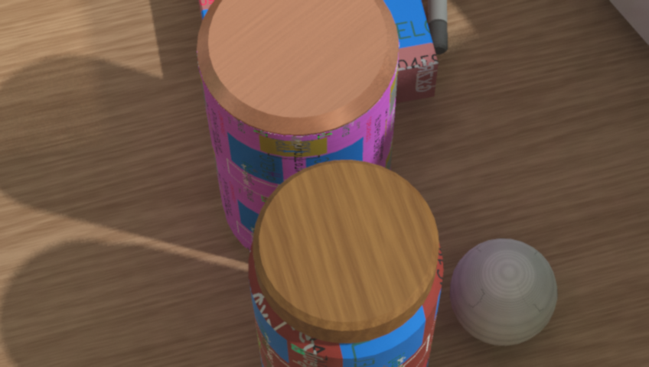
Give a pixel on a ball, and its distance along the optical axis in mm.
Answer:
[503,292], 519 mm

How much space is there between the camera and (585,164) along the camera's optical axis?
583 millimetres

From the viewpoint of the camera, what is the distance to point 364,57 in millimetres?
465

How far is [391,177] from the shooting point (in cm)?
44.1

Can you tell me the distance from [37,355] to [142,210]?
2.79 inches

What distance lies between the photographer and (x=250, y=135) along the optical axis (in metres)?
0.466

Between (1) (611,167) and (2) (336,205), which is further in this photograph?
(1) (611,167)

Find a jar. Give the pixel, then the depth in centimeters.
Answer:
(345, 270), 42.8 centimeters

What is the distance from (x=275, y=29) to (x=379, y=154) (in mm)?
62

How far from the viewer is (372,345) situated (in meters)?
0.437

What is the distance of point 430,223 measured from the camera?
1.426 ft

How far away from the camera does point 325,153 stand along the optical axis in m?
0.472

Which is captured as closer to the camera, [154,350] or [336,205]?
[336,205]

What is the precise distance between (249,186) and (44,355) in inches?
4.46

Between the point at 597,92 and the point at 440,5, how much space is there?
0.075 meters

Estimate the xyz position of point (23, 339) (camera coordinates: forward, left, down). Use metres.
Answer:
(0.553, 0.115, 0.060)

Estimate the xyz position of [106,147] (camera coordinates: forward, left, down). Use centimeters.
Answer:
(58.9, 8.9, -1.4)

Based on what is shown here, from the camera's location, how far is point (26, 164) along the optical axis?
1.922 ft

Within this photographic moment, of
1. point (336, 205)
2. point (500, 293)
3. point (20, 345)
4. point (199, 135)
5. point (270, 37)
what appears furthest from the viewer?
point (199, 135)
